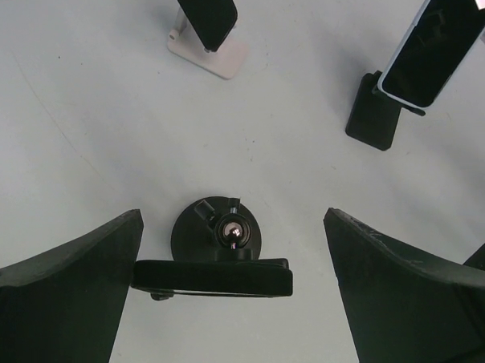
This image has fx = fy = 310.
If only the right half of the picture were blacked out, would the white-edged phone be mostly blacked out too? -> Yes.
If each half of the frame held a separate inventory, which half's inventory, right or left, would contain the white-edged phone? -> Right.
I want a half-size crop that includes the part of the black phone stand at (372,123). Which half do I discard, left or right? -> Left.
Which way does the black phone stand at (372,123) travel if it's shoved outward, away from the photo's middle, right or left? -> Right.
